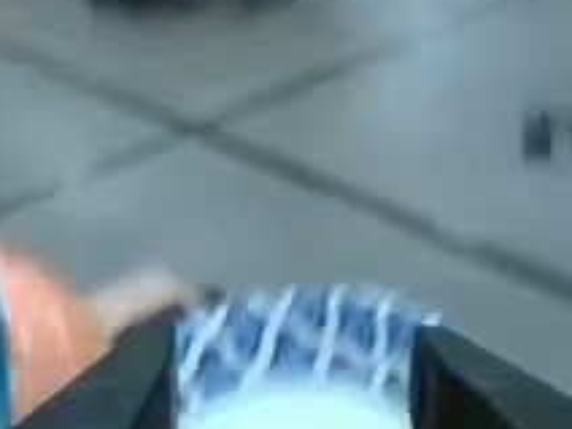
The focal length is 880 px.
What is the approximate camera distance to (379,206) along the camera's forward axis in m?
2.613

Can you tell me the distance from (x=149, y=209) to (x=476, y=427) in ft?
8.879

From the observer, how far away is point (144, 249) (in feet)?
8.395

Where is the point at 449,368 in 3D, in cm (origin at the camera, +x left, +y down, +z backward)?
(-1.7, 1.6, -9.4)

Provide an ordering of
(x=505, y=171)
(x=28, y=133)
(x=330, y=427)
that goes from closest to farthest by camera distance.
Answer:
(x=330, y=427) < (x=505, y=171) < (x=28, y=133)

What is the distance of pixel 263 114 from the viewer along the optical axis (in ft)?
10.696

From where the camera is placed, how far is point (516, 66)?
335.1 cm

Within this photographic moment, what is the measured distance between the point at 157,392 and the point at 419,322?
350 millimetres

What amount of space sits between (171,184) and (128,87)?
0.943 metres

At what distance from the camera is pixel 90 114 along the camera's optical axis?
136.09 inches

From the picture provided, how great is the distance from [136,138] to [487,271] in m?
1.468

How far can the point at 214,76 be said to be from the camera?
3630 millimetres

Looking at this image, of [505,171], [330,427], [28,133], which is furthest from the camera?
[28,133]

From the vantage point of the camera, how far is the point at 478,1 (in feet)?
12.876

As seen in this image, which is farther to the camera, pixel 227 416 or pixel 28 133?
pixel 28 133

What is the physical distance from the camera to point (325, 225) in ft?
8.398

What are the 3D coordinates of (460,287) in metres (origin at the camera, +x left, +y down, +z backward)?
(-0.428, 0.182, -2.235)

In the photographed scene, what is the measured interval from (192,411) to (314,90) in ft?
9.889

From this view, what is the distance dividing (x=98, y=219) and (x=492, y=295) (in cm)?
122.8

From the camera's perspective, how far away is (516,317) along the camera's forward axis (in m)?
2.107

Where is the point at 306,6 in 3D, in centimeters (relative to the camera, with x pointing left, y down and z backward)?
(-8.7, -99.5, -423.4)

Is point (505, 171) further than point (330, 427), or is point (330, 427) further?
point (505, 171)
